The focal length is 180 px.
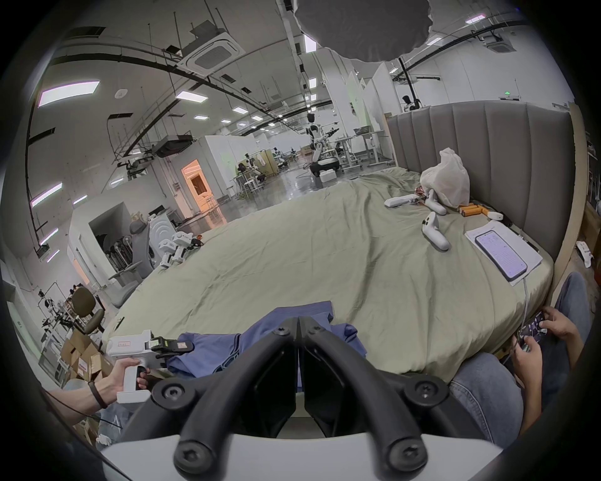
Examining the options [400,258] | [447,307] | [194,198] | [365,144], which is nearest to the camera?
[447,307]

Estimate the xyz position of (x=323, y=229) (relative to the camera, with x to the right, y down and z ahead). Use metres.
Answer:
(0.087, -0.042, 0.665)

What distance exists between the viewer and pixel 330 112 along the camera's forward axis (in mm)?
6063

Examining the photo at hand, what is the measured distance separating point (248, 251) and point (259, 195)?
4603 millimetres

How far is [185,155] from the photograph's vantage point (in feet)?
20.110

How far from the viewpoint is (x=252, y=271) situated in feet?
1.938

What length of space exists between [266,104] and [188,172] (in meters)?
4.654

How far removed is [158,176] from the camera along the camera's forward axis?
5.889m

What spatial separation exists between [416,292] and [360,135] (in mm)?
3892

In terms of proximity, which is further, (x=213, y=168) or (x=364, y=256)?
(x=213, y=168)

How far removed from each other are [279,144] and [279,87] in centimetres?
274.6

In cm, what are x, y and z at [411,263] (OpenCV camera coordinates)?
(26.1, 5.4, 36.7)

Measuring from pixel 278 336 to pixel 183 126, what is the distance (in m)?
8.804

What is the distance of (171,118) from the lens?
4.940 m

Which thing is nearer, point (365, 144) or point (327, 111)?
point (365, 144)

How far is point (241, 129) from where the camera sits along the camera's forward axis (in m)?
6.681

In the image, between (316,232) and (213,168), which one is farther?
(213,168)

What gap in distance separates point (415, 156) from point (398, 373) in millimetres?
991

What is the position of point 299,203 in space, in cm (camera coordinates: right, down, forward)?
(-1.0, -22.6, 106.5)

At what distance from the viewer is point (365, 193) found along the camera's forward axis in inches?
32.62

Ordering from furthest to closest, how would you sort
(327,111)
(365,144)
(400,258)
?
(327,111), (365,144), (400,258)

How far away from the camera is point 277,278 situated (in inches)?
20.07

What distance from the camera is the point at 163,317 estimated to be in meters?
0.516
